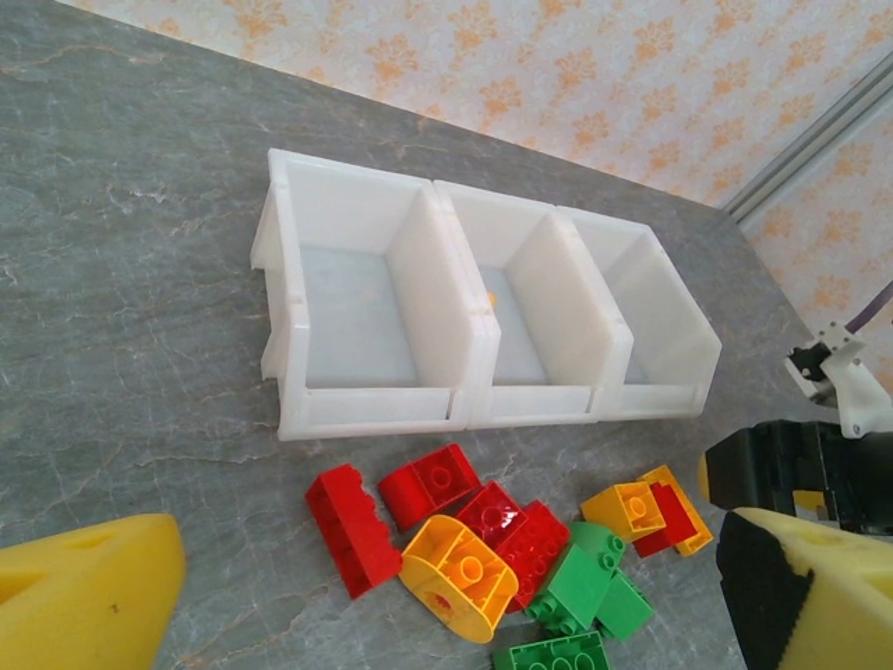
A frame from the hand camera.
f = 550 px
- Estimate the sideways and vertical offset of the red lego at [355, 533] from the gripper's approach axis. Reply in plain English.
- The alignment correction needed for the red lego at [355, 533] in the tool frame is 4.7 centimetres to the left and 14.3 centimetres down.
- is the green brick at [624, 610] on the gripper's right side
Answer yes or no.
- yes
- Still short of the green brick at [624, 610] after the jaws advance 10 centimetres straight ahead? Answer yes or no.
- yes
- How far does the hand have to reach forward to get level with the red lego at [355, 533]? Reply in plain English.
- Ignoring sideways offset, the red lego at [355, 533] is ahead of the fingertips along the gripper's axis by 14.0 centimetres.
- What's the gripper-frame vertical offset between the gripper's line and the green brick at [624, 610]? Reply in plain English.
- The up/down move of the end effector in its own frame that lines it up with the green brick at [624, 610] is 22.5 centimetres down.
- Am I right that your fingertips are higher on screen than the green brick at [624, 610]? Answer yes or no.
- Yes.
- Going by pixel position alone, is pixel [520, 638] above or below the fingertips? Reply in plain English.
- In the photo, pixel [520, 638] is below the fingertips.
